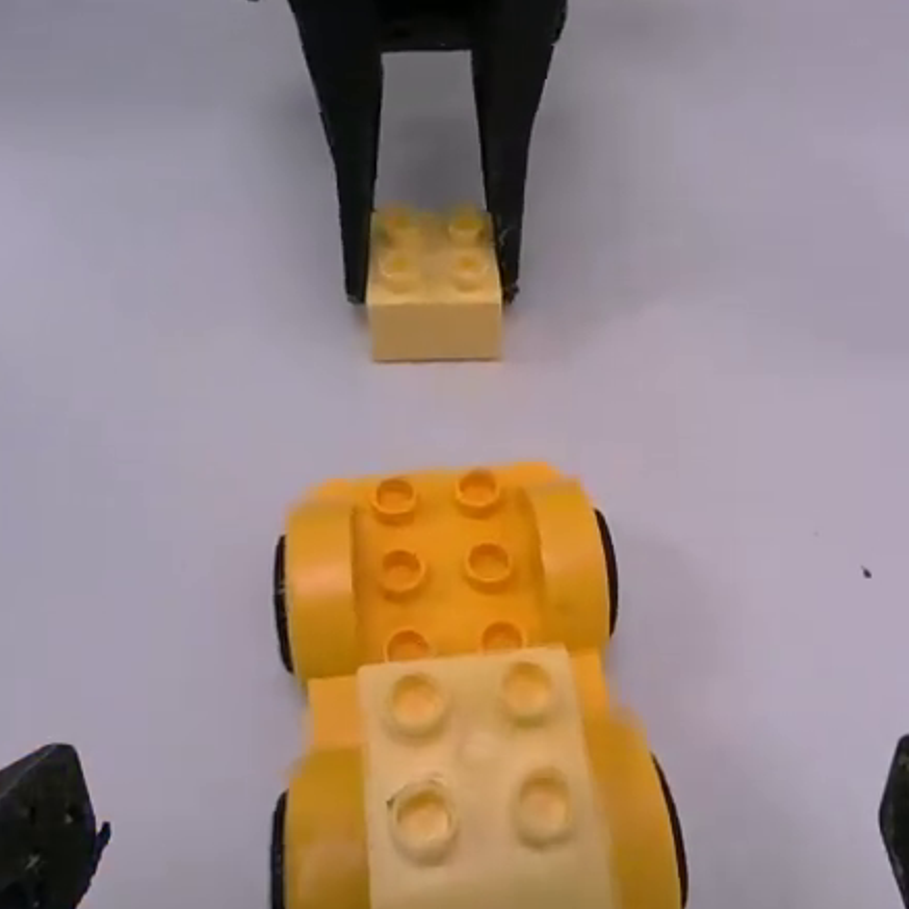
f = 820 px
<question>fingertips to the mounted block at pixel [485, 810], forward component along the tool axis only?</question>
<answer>0.8 centimeters</answer>
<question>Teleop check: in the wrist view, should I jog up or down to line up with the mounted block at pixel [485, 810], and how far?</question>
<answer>1.2 centimeters down</answer>
